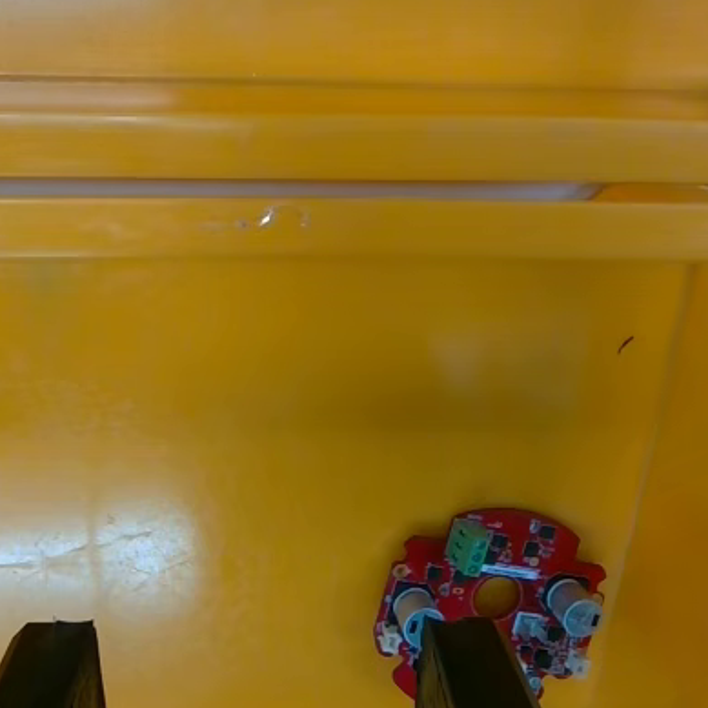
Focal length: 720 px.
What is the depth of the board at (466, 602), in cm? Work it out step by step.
Physical span ≈ 8.6 cm
Endpoints: (380, 604), (600, 601)
Span in pixels = sqrt((600 - 380)^2 + (604 - 601)^2) = 220 px
Depth = focal length * physical span / span in pixels = 720 * 8.6 / 220 = 28.1 cm
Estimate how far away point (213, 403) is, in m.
0.252
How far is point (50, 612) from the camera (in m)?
0.277
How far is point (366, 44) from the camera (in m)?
0.217
